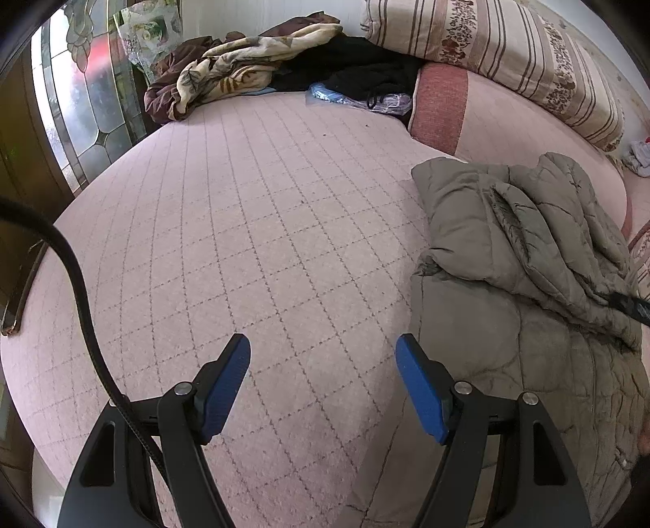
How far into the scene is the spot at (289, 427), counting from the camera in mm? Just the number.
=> 140
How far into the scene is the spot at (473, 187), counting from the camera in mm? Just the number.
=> 234
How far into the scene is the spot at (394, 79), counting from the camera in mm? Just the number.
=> 455
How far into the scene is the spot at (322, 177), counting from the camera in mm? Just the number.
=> 306
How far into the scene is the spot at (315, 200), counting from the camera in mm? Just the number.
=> 276
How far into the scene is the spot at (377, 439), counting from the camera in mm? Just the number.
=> 123
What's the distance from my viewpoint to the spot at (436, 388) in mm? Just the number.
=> 72
